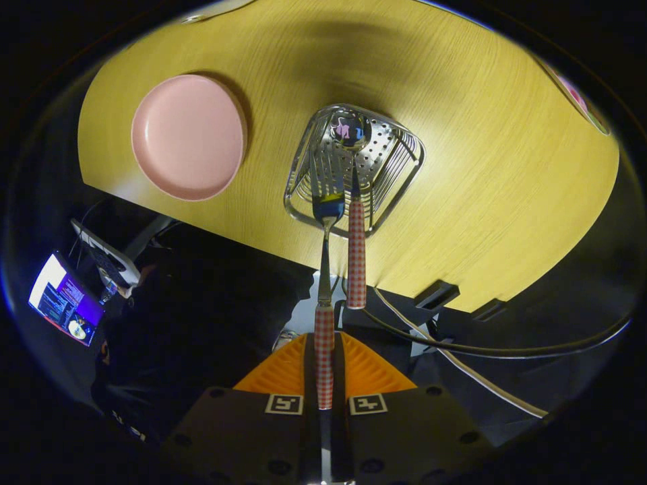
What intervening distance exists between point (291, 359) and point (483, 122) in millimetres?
275

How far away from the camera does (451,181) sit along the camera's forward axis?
205mm

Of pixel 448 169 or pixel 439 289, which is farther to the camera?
pixel 439 289

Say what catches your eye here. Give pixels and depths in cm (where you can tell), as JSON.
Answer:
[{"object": "fork", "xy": [327, 202]}, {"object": "yellow table", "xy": [497, 202], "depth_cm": 20.1}, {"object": "pink plate", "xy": [189, 137], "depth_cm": 22.2}, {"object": "spoon", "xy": [355, 222], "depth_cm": 14.9}, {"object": "wire cutlery holder", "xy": [375, 155]}]

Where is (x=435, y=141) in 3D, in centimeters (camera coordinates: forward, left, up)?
(17.8, -11.0, 11.7)

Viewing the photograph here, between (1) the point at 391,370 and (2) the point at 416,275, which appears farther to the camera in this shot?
(2) the point at 416,275

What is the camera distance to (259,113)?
0.197m

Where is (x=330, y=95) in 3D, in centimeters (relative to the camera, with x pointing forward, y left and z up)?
(16.9, -0.6, 16.5)

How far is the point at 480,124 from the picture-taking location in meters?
0.145

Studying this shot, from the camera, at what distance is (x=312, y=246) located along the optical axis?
0.343 meters

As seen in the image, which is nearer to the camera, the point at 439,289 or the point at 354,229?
the point at 354,229

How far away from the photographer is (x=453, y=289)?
32.6 cm

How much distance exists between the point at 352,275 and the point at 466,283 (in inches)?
11.57

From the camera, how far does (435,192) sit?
22.2cm

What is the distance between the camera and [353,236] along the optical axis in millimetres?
147

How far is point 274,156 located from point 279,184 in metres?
0.045

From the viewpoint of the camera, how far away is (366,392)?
2.65 inches

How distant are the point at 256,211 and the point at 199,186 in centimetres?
9.8
